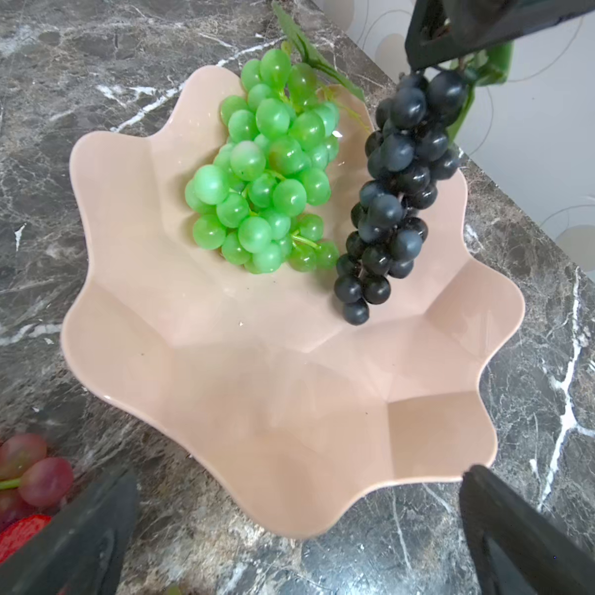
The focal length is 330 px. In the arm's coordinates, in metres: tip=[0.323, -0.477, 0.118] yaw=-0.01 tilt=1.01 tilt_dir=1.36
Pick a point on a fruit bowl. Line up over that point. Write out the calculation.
Fruit bowl: pixel (316, 410)
Going straight down, the gripper lands at: (265, 491)
Offset right in the image ≈ 0.036 m
Offset up in the image ≈ 0.038 m
Image right, in the arm's axes = (cos(yaw), sin(yaw)) = (cos(-0.01), sin(-0.01)) = (1.000, -0.010)
Image up, in the arm's axes = (-sin(yaw), cos(yaw)) = (0.010, 1.000)
Move = offset right * image right + offset up * image up = 0.036 * (1.000, -0.010) + 0.038 * (0.010, 1.000) = (0.036, 0.038) m
New position = tip + move = (0.323, -0.477) + (0.036, 0.038) = (0.359, -0.439) m
Distance to move = sqrt(0.036^2 + 0.038^2) = 0.052 m
Lined up before the move (within 0.02 m)? 0.052 >= 0.02, so no
